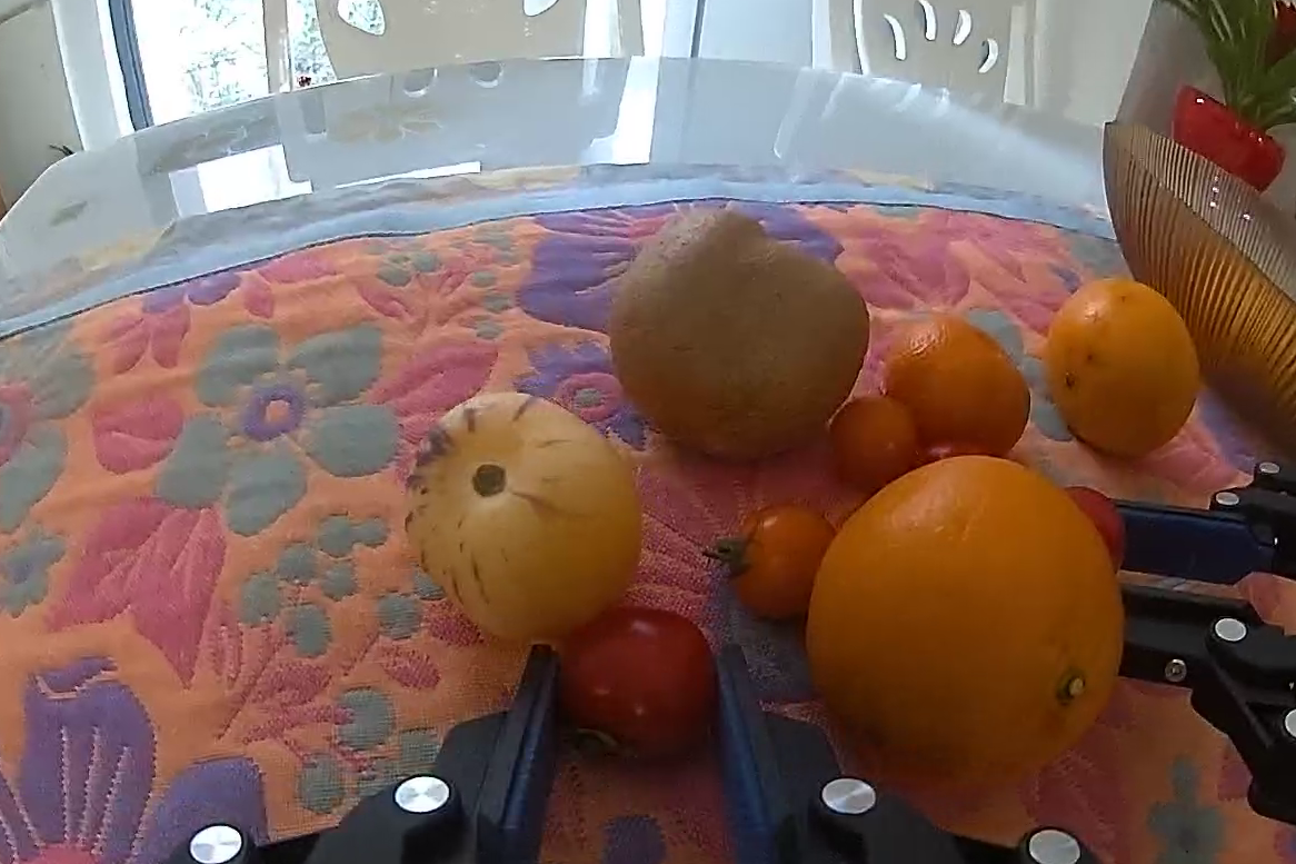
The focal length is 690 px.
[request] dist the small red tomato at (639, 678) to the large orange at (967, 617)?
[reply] About 52 millimeters.
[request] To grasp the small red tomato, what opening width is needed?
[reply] Best guess: 26 millimeters.
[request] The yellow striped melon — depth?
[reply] 108 millimeters.
